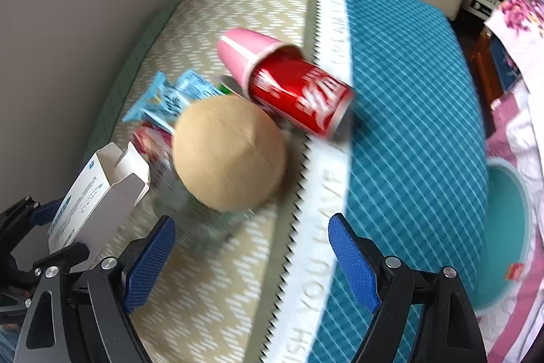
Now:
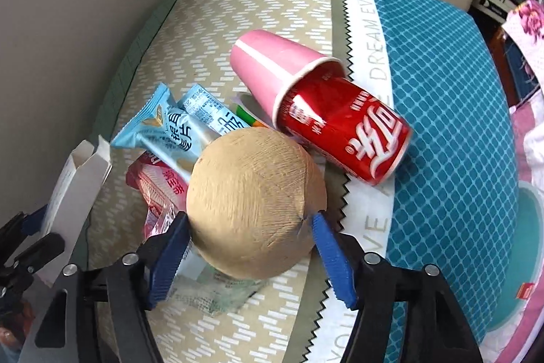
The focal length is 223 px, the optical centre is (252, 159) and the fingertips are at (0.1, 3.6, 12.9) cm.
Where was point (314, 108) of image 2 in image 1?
[274, 80]
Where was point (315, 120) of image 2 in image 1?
[274, 87]
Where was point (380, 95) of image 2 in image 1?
[340, 75]
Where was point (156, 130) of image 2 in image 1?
[156, 105]
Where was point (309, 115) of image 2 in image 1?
[270, 84]
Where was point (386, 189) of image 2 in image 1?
[342, 147]
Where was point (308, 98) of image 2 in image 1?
[269, 73]
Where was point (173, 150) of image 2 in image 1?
[167, 117]
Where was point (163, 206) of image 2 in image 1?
[158, 154]
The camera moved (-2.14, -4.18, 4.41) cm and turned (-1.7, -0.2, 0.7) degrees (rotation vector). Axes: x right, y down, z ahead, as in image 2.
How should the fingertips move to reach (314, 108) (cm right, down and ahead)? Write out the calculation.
Match in image 1: (274, 80)
Lens distortion: small
Corrected for the turn = (274, 80) rotated by (1.7, 0.2, -0.7) degrees = (274, 72)
Shift in x = 274 - 314 = -40 px
Pixels from centre = 274 - 252 = 22 px
Depth = (focal length × move right - pixels from centre × move ahead) / shift = (223 × (-2.14) - 22 × 4.41) / (-40) = (-477.22 - 97.02) / (-40) = -574.24 / (-40) = 14.4 cm
Right of the camera ≈ 4.2 cm
Down from the camera ≈ -3.4 cm
From the fingertips = (right, down, depth) - fingertips = (4.2, -3.4, 14.4) - (0.1, 3.6, 12.9) = (4.1, -7.0, 1.5) cm
If I closed now, would that point be between the fingertips? no
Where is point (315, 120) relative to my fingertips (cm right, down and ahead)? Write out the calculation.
Match in image 1: (274, 87)
Lens distortion: small
Corrected for the turn = (274, 87) rotated by (1.7, 0.2, -0.7) degrees = (274, 79)
Shift in x = 274 - 315 = -41 px
Pixels from centre = 274 - 252 = 22 px
Depth = (focal length × move right - pixels from centre × move ahead) / shift = (223 × (-2.14) - 22 × 4.41) / (-41) = (-477.22 - 97.02) / (-41) = -574.24 / (-41) = 14.0 cm
Right of the camera ≈ 4.1 cm
Down from the camera ≈ -2.5 cm
From the fingertips = (right, down, depth) - fingertips = (4.1, -2.5, 14.0) - (0.1, 3.6, 12.9) = (4.0, -6.1, 1.1) cm
If I closed now, would that point be between the fingertips? no
